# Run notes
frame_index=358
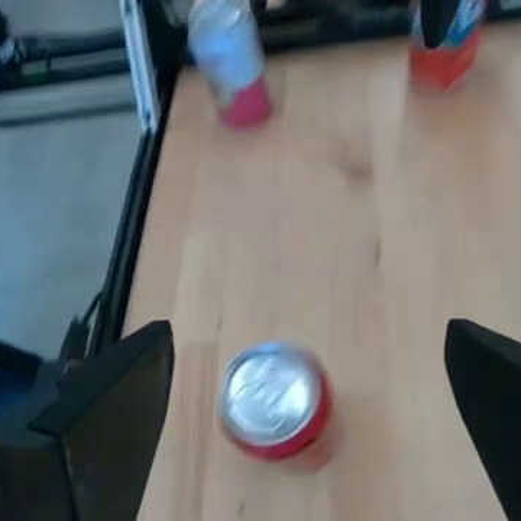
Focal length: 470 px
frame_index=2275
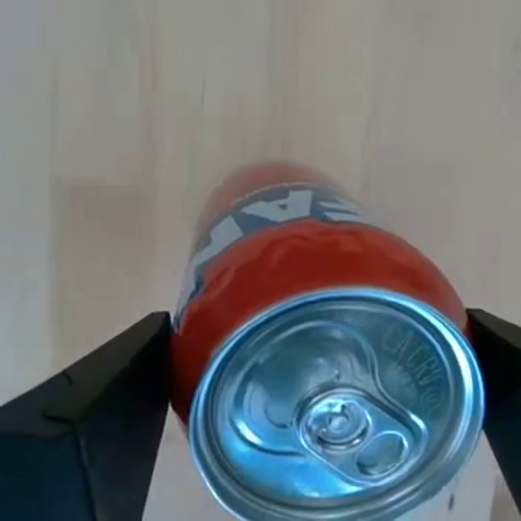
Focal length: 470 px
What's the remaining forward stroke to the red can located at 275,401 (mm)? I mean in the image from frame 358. 112 mm
